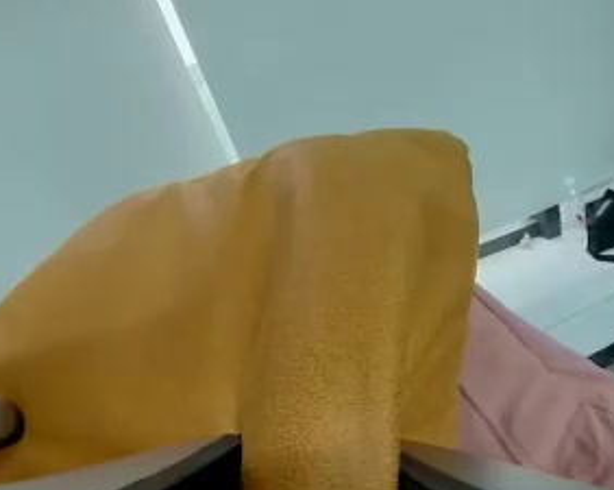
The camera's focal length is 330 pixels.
Quick check: how far is pixel x=560, y=186 from pixel x=308, y=371? Answer in m.
Answer: 1.088
distance camera pixel x=565, y=308
Answer in m.
Answer: 0.704
Looking at this photo, what's the depth of pixel x=560, y=186? Answer in m.
Answer: 0.837
Could you work out the distance between pixel x=490, y=218 and pixel x=192, y=94? Answer in m.
Answer: 0.868
